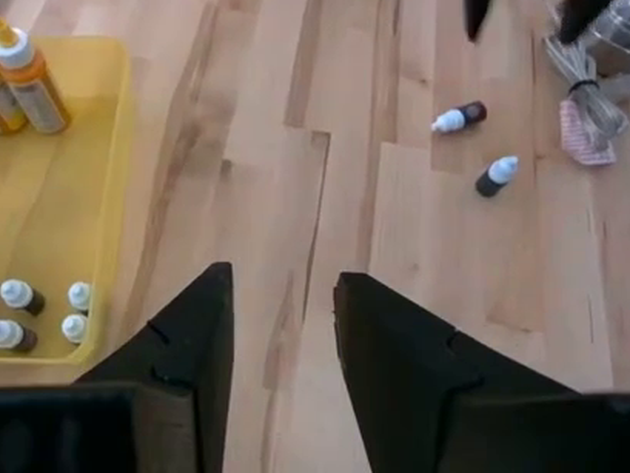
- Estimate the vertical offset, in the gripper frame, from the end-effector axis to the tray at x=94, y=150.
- down: 0.051 m
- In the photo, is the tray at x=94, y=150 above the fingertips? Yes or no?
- yes
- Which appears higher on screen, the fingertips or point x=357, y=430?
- the fingertips
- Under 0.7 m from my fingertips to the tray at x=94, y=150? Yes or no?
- yes
